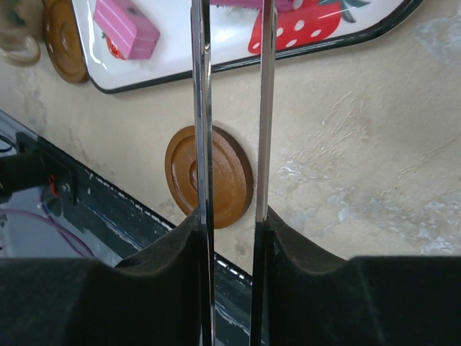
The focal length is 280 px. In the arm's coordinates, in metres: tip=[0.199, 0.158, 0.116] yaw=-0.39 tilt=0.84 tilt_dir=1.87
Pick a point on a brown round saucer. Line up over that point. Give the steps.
Brown round saucer: pixel (233, 174)
Spot straight below the gripper: (308, 166)
Error right in the image ≈ -0.068 m
Error up in the image ≈ -0.015 m
Image right, in the arm's axes = (cos(yaw), sin(yaw)) = (cos(-0.39), sin(-0.39)) = (0.925, -0.380)
Image up, in the arm's axes = (-sin(yaw), cos(yaw)) = (0.380, 0.925)
Move = error right × image right + error up × image up = -0.068 × (0.925, -0.380) + (-0.015) × (0.380, 0.925) = (-0.069, 0.012) m
Goal = tip + move = (0.199, 0.158) + (-0.069, 0.012) = (0.130, 0.170) m
Length of the move = √((-0.069)² + 0.012²) = 0.070 m
Lined up to begin with (within 0.02 m)? 0.070 ≥ 0.02, so no
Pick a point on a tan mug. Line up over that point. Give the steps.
Tan mug: pixel (19, 14)
Spot straight below the gripper: (308, 166)
Error right in the image ≈ -0.362 m
Error up in the image ≈ 0.154 m
Image right, in the arm's axes = (cos(yaw), sin(yaw)) = (cos(-0.39), sin(-0.39)) = (0.925, -0.380)
Image up, in the arm's axes = (-sin(yaw), cos(yaw)) = (0.380, 0.925)
Move = error right × image right + error up × image up = -0.362 × (0.925, -0.380) + 0.154 × (0.380, 0.925) = (-0.276, 0.280) m
Goal = tip + move = (0.199, 0.158) + (-0.276, 0.280) = (-0.077, 0.438) m
Length of the move = √((-0.276)² + 0.280²) = 0.393 m
Lined up to begin with (within 0.02 m)? 0.393 ≥ 0.02, so no
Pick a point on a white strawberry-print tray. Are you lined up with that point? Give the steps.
White strawberry-print tray: pixel (318, 25)
Spot straight below the gripper: (308, 166)
Error right in the image ≈ 0.004 m
Error up in the image ≈ 0.103 m
Image right, in the arm's axes = (cos(yaw), sin(yaw)) = (cos(-0.39), sin(-0.39)) = (0.925, -0.380)
Image up, in the arm's axes = (-sin(yaw), cos(yaw)) = (0.380, 0.925)
Move = error right × image right + error up × image up = 0.004 × (0.925, -0.380) + 0.103 × (0.380, 0.925) = (0.043, 0.094) m
Goal = tip + move = (0.199, 0.158) + (0.043, 0.094) = (0.242, 0.252) m
Length of the move = √(0.043² + 0.094²) = 0.103 m
Lined up (within 0.02 m)? 0.103 ≥ 0.02, so no
